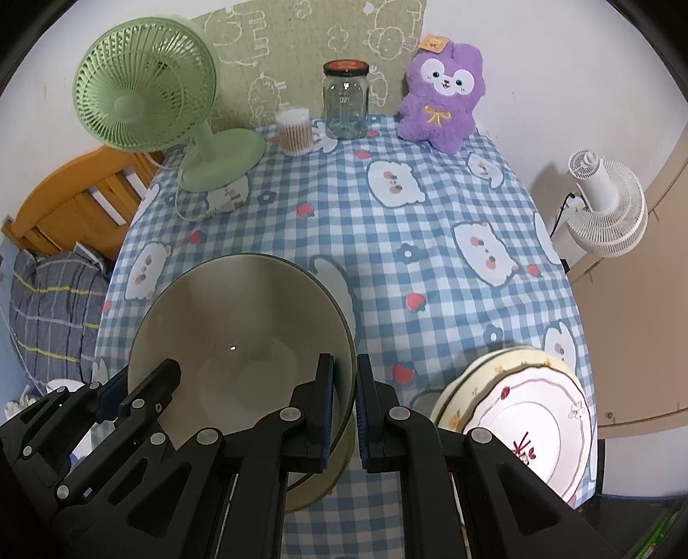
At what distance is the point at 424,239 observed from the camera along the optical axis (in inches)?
12.41

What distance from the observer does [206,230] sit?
333 mm

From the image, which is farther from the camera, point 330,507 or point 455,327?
point 455,327

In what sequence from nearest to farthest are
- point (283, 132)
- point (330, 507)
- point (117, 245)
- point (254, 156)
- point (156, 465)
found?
point (156, 465), point (330, 507), point (283, 132), point (254, 156), point (117, 245)

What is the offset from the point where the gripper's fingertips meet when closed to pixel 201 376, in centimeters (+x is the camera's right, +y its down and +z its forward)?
(-8.9, 1.4, 1.6)

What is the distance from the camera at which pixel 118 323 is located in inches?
10.83

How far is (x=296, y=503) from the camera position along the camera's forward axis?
0.129 meters

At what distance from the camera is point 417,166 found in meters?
0.374

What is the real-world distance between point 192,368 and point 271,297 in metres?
0.070

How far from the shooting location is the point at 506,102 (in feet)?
1.229

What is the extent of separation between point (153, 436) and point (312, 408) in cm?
6.9

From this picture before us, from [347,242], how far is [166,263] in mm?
254

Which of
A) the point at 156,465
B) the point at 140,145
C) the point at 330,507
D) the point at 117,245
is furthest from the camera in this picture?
the point at 117,245

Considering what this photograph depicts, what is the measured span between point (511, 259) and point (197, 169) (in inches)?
20.12

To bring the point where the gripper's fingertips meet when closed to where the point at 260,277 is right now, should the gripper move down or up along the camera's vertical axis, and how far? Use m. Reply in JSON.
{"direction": "up", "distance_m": 0.046}

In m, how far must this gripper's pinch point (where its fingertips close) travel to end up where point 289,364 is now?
0.037

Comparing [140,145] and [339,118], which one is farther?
[339,118]

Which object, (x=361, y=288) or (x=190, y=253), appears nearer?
(x=361, y=288)

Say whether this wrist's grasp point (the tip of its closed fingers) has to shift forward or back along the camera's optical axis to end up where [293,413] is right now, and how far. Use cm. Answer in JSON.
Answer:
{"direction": "back", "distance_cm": 5.1}

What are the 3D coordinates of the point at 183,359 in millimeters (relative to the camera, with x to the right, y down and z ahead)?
(-97, 39, 138)

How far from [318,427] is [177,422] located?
0.338ft

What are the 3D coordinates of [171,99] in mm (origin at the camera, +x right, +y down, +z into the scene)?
(-192, -221, 187)

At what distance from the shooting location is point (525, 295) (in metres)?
0.280

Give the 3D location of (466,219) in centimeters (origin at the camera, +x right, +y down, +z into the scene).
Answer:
(17.3, -10.6, 32.9)

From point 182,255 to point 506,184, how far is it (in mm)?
516

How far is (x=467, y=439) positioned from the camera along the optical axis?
6.5 centimetres

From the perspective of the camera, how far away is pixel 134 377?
10.9 centimetres
